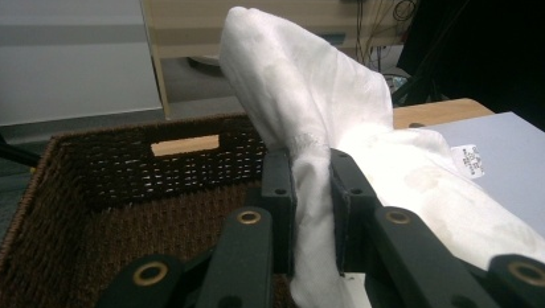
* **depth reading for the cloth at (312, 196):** 9 cm
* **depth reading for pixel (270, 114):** 11 cm
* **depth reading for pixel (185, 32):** 130 cm
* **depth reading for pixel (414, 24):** 167 cm
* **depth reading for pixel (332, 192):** 9 cm
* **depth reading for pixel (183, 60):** 200 cm
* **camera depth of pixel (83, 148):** 30 cm
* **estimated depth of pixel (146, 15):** 120 cm
